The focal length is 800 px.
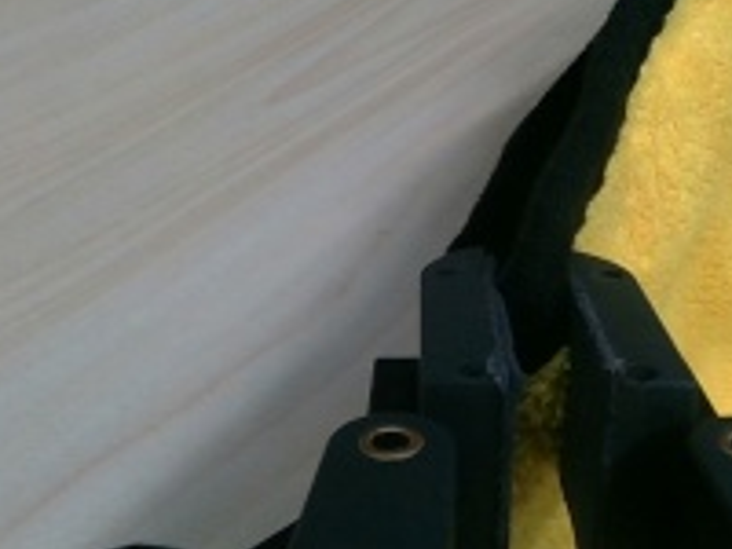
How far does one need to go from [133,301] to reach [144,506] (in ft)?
0.15

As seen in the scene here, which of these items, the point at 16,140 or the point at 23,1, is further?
the point at 23,1

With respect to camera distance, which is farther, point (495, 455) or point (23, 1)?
point (23, 1)

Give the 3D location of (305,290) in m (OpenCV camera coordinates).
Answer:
(-0.013, 0.004, 0.189)

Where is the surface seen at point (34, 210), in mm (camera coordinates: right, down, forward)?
(-76, -15, 192)

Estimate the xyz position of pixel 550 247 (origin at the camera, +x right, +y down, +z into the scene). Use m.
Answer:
(0.024, -0.004, 0.102)

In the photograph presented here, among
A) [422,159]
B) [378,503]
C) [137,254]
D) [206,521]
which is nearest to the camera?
[378,503]

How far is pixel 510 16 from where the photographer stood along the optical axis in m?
0.27

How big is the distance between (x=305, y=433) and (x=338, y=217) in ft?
0.20

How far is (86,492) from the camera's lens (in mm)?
155

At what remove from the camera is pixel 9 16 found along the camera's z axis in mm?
230

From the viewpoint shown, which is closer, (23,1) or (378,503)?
(378,503)

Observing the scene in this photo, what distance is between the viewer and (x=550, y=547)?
4.12 inches

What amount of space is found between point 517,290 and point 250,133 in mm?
134

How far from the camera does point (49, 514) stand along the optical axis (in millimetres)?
152

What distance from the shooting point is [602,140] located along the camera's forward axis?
117 mm

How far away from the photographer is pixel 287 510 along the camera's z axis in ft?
0.52

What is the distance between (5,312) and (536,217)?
0.12 metres

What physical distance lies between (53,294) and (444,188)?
9.9 centimetres

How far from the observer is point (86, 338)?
17.4cm

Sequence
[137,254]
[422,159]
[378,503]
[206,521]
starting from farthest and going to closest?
[422,159] > [137,254] > [206,521] > [378,503]

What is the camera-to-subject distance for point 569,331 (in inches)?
3.70

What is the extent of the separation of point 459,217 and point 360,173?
2.9 cm
